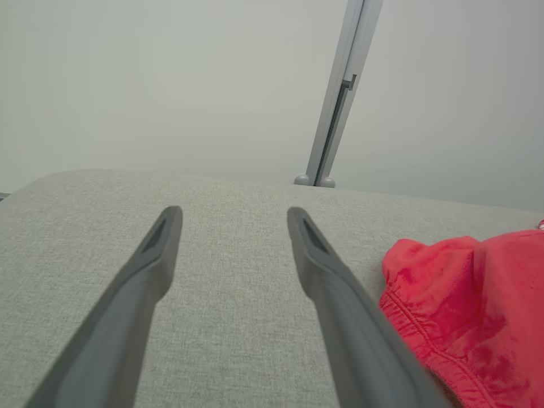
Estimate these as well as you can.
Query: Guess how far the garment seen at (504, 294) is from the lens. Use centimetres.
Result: Approx. 19.1 cm
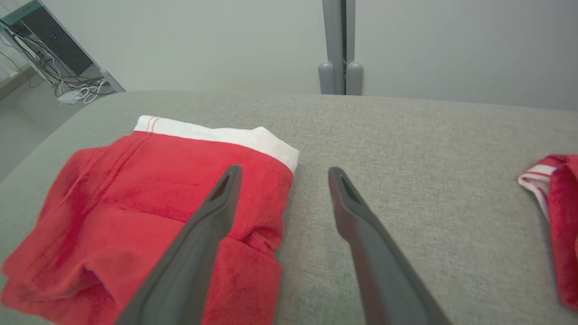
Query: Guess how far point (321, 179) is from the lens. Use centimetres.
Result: Approx. 20.6 cm
